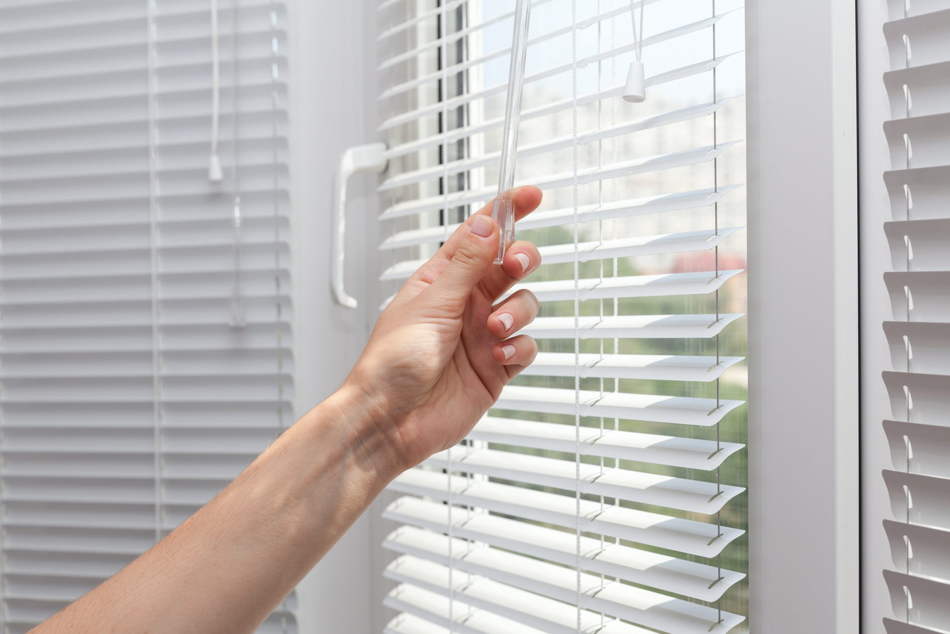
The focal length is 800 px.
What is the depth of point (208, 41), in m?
0.646
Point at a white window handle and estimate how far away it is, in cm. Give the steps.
Location: (343, 174)
Edge pixels: (333, 297), (362, 145)
Size in the image = √((362 - 333)² + (297 - 145)²) = 155 px
Actual size ≈ 12.0 cm
Depth = focal length · actual size / size in the image = 800 · 12.0 / 155 = 61.9 cm
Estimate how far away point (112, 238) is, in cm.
67.4
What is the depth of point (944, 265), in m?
0.349
